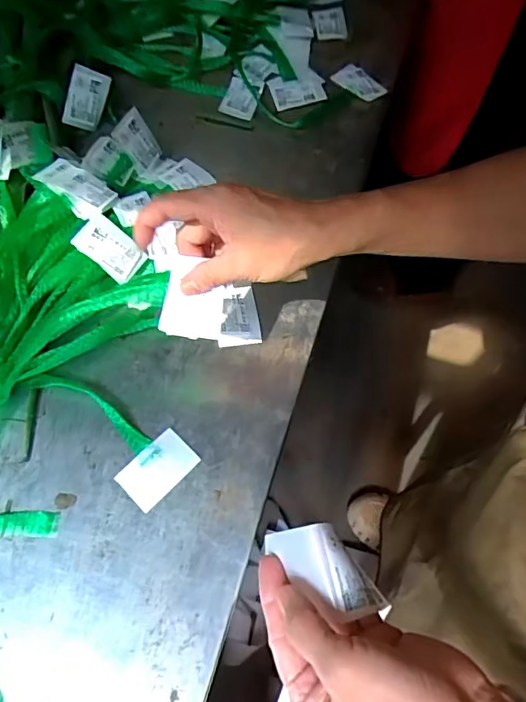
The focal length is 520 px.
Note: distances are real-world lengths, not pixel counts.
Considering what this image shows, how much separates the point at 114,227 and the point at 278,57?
0.320m

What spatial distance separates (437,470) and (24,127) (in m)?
1.117

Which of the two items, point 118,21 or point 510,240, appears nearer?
point 510,240

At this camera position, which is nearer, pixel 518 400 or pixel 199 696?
pixel 199 696

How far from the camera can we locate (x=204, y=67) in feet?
2.036

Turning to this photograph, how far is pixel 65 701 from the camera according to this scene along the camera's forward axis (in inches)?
14.36

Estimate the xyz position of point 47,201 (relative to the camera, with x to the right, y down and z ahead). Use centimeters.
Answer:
(-20.2, -14.1, 49.1)

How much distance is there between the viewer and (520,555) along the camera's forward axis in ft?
1.035

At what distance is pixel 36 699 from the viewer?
36.4 cm

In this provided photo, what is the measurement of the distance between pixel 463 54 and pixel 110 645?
1113mm

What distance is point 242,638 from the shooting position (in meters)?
1.058

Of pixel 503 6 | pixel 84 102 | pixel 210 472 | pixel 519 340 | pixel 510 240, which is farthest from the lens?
pixel 519 340

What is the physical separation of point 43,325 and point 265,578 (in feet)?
0.961

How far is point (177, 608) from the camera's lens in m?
0.396

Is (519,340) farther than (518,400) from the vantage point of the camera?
Yes

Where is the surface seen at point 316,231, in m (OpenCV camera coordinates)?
(0.035, -0.077, 0.334)

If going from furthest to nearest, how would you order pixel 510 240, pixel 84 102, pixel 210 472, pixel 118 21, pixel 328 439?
pixel 328 439, pixel 118 21, pixel 84 102, pixel 210 472, pixel 510 240

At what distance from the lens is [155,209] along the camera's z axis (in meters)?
0.348

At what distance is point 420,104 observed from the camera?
3.078 ft

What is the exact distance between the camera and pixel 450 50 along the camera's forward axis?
37.84 inches

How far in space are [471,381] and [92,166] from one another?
108.8cm

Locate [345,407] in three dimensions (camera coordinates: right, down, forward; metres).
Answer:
(0.200, 0.137, 1.272)

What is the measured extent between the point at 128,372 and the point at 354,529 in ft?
2.783
